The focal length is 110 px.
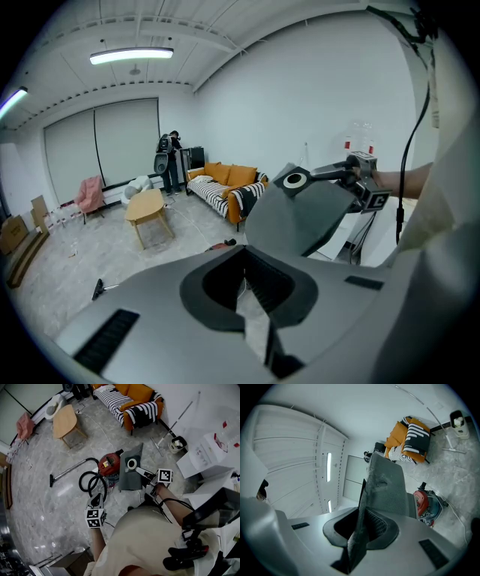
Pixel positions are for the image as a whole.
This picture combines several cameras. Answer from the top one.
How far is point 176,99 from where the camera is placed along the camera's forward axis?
226.5 centimetres

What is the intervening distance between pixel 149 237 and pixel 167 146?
1799 millimetres

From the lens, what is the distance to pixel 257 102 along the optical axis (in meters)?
1.38

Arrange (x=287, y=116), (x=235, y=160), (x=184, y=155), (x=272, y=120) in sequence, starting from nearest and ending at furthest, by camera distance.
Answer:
1. (x=287, y=116)
2. (x=272, y=120)
3. (x=235, y=160)
4. (x=184, y=155)

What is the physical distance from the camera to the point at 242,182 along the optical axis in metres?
1.63

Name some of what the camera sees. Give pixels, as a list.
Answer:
- grey dust bag (307, 219)
- white ring (293, 180)

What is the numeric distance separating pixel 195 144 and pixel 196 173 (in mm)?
1244

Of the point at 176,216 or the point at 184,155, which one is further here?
the point at 184,155

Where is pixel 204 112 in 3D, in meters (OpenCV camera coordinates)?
(-0.957, -2.004, 2.446)

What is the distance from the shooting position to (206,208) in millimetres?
1986

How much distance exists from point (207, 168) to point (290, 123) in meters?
1.84

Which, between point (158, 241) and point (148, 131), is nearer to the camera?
point (158, 241)

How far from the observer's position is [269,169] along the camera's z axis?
1.59 m

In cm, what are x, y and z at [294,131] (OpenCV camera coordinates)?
(60.7, -70.6, 116.4)

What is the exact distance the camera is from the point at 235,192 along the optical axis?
48.72 inches

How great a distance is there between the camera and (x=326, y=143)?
0.96 meters

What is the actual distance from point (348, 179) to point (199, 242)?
1454 mm

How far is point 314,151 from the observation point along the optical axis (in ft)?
3.53
